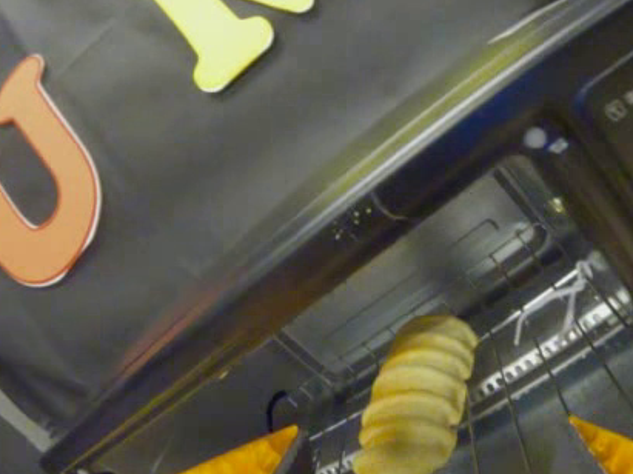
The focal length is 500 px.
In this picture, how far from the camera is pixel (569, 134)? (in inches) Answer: 3.8 in
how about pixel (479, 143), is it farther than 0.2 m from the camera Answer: No
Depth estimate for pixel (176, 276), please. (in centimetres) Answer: 61.2 cm
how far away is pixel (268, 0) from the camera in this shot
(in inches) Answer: 20.6 in
